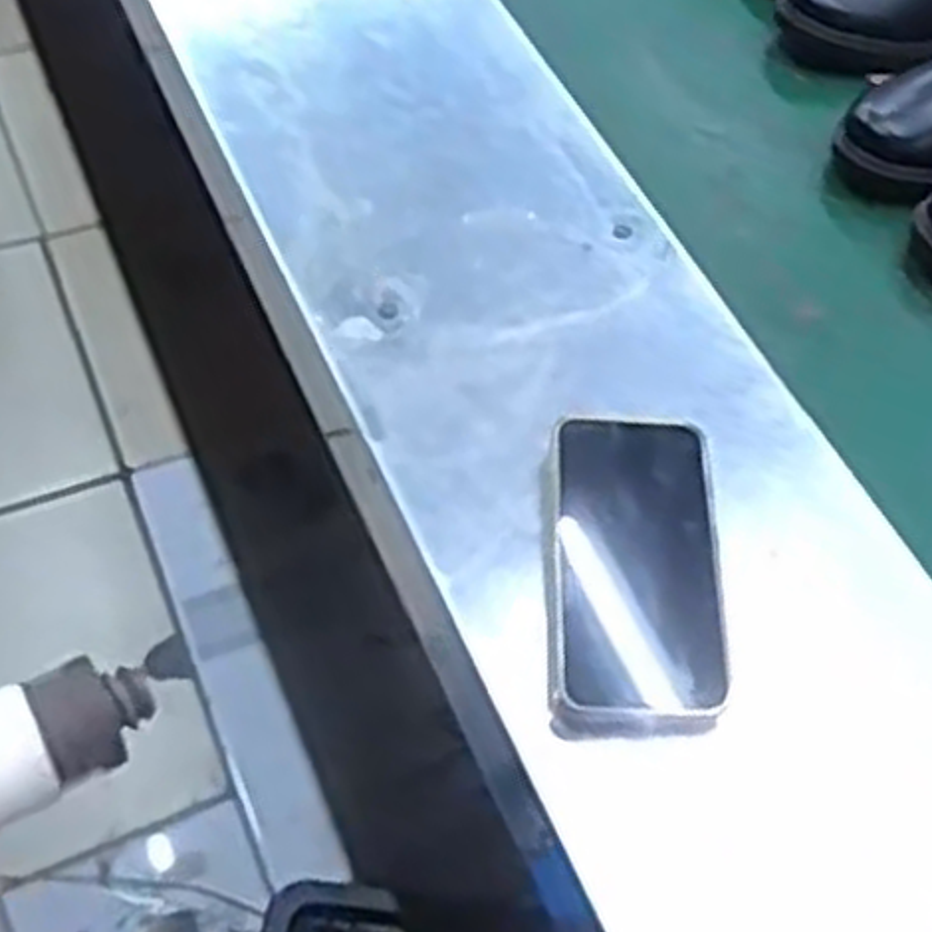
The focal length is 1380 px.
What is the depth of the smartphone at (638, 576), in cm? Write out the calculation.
Opposite edges: (636, 421), (642, 731)
Real span across the view: about 15.0 cm
Span in the image = sqrt((642 - 636)^2 + (731 - 421)^2) = 310 px
Depth = focal length * real span / span in the image = 1380 * 15.0 / 310 = 66.8 cm
